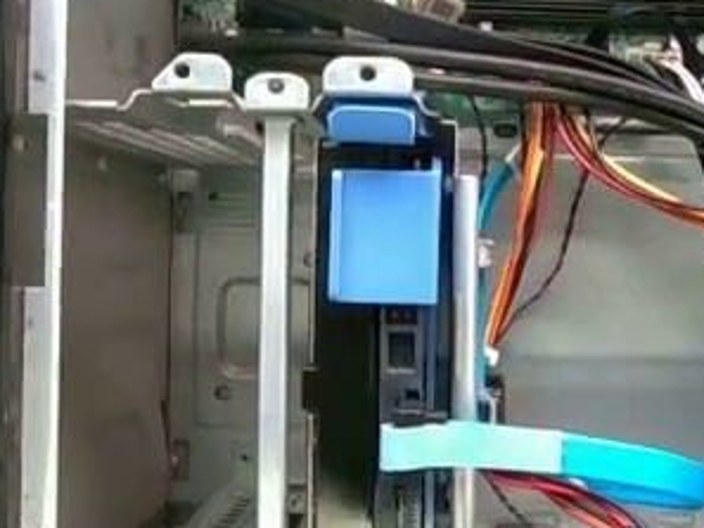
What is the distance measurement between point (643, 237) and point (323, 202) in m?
0.185

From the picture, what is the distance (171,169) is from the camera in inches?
13.22

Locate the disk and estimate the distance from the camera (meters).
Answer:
[385,242], 0.185 meters

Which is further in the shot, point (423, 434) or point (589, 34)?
point (589, 34)

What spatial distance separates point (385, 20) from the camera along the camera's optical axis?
25.6cm

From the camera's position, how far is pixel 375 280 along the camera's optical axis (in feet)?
0.607

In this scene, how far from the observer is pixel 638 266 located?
336 mm

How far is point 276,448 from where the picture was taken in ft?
0.630

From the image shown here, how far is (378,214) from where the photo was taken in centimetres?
18.5

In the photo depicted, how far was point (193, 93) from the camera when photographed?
19.3cm

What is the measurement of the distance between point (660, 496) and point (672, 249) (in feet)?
0.569

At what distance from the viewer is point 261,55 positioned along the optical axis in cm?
27.5

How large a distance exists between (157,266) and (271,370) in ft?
0.490

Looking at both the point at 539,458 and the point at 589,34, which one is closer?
the point at 539,458

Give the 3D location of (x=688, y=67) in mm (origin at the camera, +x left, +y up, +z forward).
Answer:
(-115, 67, 307)

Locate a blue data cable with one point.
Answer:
(553, 469)

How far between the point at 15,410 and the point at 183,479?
0.580 feet

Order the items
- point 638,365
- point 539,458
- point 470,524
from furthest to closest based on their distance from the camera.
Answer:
point 638,365 → point 470,524 → point 539,458

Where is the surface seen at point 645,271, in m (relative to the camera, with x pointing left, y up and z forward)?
(-0.108, -0.003, 0.335)
